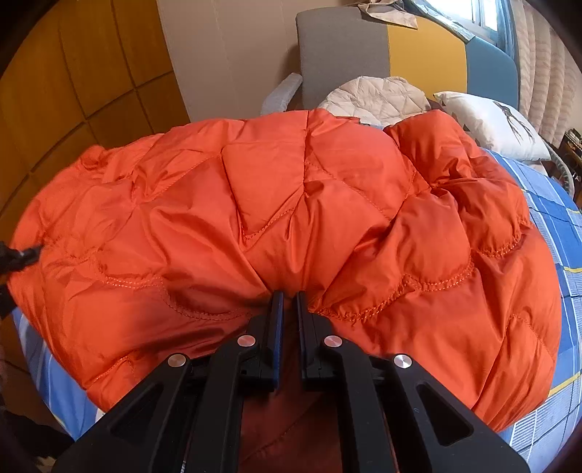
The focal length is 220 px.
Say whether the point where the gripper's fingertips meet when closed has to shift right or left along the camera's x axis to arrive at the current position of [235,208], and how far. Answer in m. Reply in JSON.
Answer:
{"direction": "left", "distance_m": 0.032}

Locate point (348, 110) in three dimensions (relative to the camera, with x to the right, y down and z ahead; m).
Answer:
(0.188, -0.432, 0.614)

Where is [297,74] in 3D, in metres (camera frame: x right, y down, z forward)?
(0.033, -0.746, 0.785)

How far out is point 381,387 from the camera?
0.205ft

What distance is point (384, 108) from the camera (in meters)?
0.626

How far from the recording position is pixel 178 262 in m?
0.110

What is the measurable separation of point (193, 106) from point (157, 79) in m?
0.384

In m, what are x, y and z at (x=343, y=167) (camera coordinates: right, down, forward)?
(0.032, -0.046, 0.128)

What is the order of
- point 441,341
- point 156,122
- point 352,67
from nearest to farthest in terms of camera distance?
point 441,341
point 352,67
point 156,122

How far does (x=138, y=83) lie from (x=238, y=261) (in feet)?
4.817

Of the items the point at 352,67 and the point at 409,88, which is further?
the point at 352,67

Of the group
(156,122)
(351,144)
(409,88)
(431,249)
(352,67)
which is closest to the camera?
(431,249)

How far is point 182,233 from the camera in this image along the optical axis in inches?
4.56

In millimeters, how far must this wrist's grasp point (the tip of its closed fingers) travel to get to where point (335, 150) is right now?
99

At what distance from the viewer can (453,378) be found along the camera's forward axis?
7.3cm

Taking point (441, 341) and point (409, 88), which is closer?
point (441, 341)

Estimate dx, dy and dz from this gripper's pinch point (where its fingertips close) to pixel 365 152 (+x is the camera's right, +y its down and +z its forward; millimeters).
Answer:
(48, -96, 2)

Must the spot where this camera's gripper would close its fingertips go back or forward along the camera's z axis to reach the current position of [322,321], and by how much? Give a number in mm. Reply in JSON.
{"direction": "back", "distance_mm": 38}

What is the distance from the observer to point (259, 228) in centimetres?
12.0

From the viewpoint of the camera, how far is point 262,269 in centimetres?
11.7

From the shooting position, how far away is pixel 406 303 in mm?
100

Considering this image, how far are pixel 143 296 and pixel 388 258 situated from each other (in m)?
0.136

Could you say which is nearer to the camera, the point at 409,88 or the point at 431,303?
the point at 431,303

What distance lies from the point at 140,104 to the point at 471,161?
1.494m

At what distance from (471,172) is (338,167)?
0.127 metres

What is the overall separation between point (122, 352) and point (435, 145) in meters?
0.269

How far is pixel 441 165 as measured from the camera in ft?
0.474
